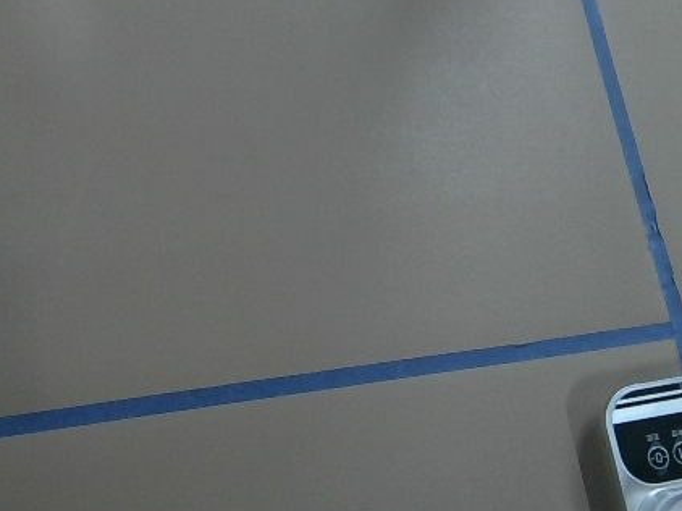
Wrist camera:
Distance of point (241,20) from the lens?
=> 44.6 centimeters.
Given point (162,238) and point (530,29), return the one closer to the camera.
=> Point (162,238).
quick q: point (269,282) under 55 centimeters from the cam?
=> Yes.
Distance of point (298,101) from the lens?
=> 43.7 centimeters.
